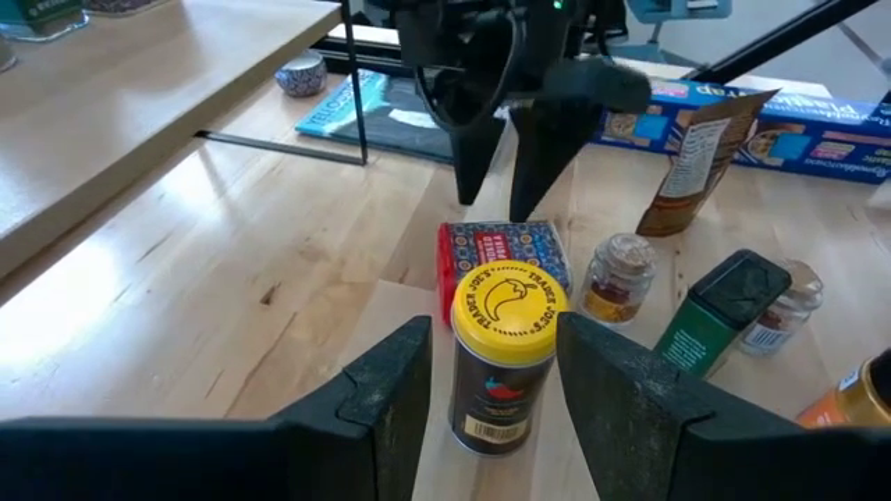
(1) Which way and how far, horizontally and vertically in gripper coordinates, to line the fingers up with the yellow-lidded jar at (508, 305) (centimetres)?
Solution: right by 1.5 centimetres / down by 2.9 centimetres
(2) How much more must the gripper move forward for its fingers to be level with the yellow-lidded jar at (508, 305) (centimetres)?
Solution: 7.3 centimetres
